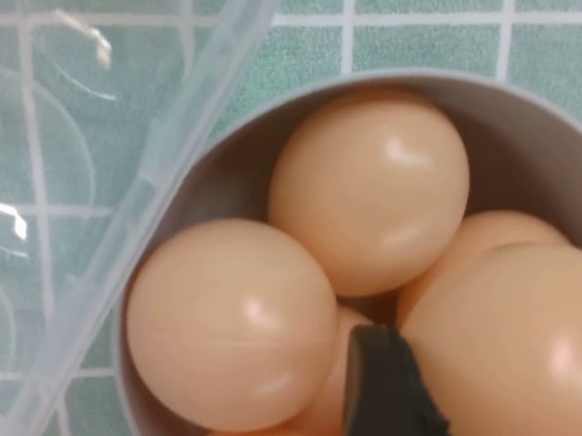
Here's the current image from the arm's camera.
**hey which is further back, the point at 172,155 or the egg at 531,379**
The point at 172,155 is the more distant one.

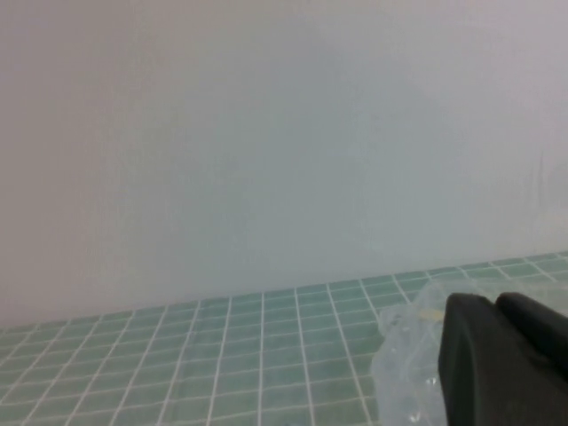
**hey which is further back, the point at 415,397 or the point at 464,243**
The point at 464,243 is the more distant one.

